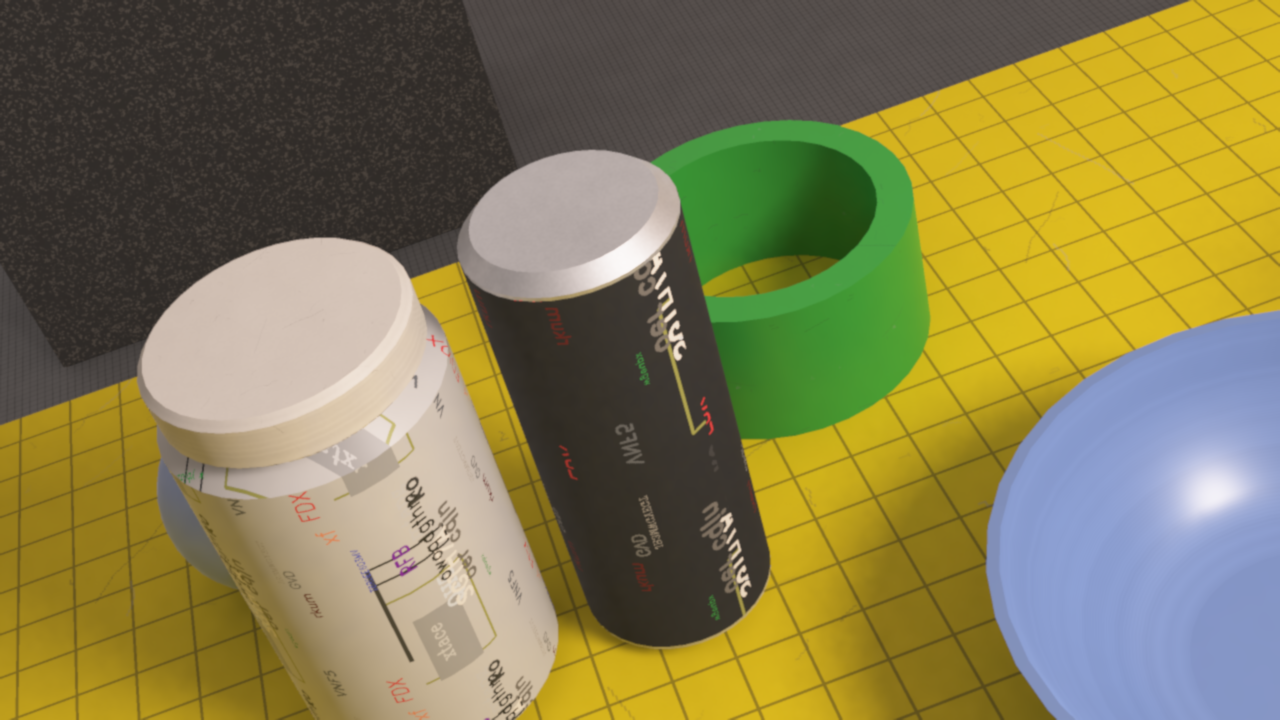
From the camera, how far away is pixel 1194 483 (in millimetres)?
438

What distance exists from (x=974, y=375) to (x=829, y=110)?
4.509 feet

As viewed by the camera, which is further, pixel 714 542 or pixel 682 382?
pixel 714 542

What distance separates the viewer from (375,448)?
14.66 inches

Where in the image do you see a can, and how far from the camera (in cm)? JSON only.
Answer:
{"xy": [620, 392], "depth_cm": 38.8}

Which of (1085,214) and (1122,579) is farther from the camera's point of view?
(1085,214)

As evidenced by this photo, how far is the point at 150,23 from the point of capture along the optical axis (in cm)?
159.7

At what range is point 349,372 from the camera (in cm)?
36.4

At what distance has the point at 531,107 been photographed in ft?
6.522

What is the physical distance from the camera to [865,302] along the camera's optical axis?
0.483 metres

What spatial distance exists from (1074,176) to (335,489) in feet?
0.996

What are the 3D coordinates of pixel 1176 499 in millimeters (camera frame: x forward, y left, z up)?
(436, -140, -36)

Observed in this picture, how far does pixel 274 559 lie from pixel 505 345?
7.2 centimetres

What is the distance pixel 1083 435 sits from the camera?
16.91 inches

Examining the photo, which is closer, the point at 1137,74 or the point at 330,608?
the point at 330,608

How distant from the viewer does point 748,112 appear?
188.0cm

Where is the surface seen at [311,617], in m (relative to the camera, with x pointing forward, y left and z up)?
(0.399, 0.078, -0.061)

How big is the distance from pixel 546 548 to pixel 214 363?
145 millimetres
